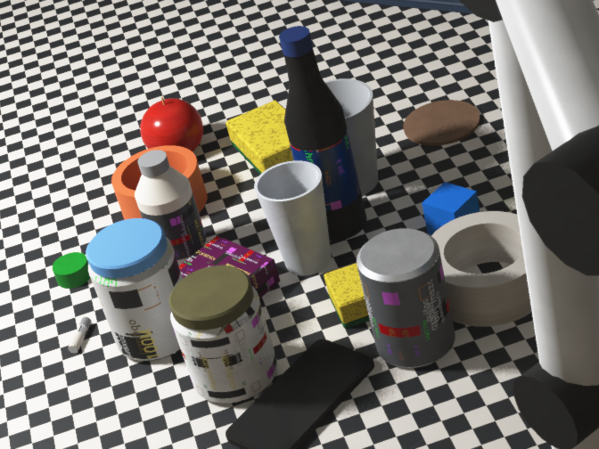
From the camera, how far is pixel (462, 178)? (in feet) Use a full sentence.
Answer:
The estimated depth of pixel (462, 178) from the camera is 4.8 ft.
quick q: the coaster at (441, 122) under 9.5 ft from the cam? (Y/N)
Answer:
Y.
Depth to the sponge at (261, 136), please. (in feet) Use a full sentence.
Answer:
The sponge at (261, 136) appears at a camera distance of 5.1 ft.
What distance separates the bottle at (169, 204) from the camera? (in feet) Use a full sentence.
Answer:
The distance between the lens and the bottle at (169, 204) is 4.5 ft.
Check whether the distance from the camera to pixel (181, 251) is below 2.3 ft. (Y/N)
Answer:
N.
